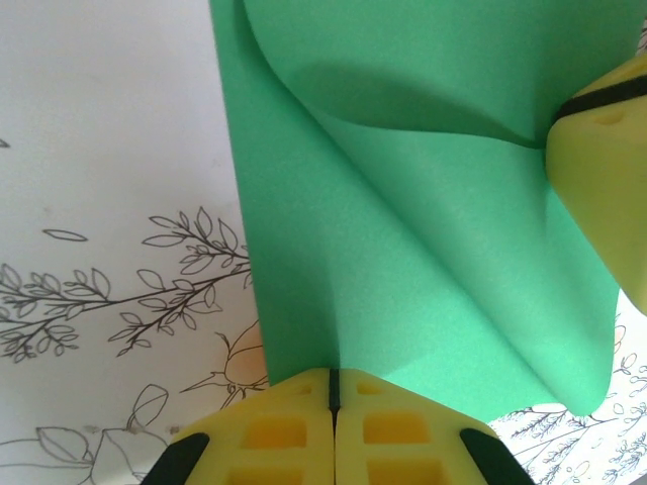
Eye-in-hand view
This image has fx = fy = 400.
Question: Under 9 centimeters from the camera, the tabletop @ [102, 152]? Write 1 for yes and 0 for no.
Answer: 1

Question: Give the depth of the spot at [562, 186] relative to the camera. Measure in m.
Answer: approx. 0.086 meters

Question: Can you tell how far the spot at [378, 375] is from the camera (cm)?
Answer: approx. 9.9 centimeters

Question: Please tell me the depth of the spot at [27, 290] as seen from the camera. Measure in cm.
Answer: approx. 6.3 centimeters

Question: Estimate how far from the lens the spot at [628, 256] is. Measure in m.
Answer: approx. 0.071 meters

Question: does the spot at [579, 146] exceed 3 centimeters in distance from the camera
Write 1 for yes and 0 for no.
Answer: 1

